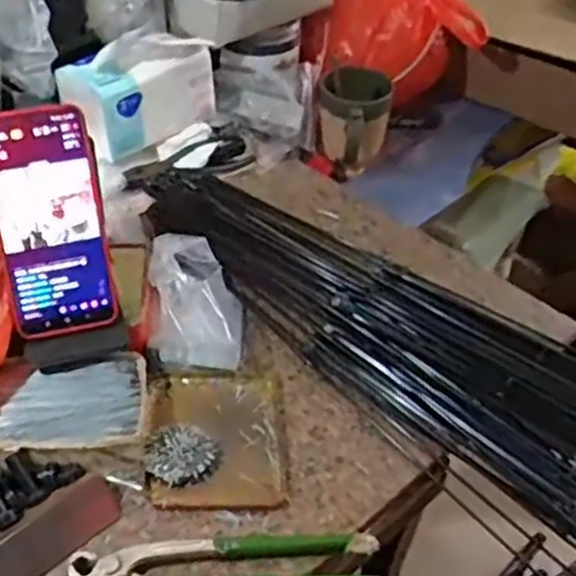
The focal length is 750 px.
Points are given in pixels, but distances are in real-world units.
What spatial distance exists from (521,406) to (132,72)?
0.48 metres

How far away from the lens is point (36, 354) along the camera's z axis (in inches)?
21.45

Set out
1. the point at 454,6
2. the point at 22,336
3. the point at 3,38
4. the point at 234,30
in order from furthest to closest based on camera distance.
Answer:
the point at 454,6 > the point at 234,30 > the point at 3,38 > the point at 22,336

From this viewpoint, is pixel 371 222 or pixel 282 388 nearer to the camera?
pixel 282 388

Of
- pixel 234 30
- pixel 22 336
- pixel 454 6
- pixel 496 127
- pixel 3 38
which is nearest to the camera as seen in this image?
pixel 22 336

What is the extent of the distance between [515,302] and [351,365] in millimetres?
175

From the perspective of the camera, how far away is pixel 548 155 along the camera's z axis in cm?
118.9

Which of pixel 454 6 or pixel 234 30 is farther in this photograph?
pixel 454 6

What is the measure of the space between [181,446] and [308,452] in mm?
98

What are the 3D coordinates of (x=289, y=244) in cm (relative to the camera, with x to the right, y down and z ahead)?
(-0.1, -4.0, 71.3)

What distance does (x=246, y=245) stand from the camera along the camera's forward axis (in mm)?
703

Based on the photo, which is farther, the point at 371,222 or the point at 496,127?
the point at 496,127

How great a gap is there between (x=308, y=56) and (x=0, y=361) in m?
0.62

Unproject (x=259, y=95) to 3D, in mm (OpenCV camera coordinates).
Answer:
(-36, -217, 852)

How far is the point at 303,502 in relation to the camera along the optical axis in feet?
1.77

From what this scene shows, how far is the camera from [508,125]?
110.5cm

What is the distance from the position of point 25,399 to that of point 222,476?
0.16 meters

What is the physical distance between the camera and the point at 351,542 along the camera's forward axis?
511mm

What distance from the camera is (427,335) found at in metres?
0.64

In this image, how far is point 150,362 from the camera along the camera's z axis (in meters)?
0.60

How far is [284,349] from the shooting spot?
2.103ft

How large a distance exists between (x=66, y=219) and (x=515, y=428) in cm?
36.9

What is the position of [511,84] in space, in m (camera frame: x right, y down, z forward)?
(0.292, -0.271, 1.053)
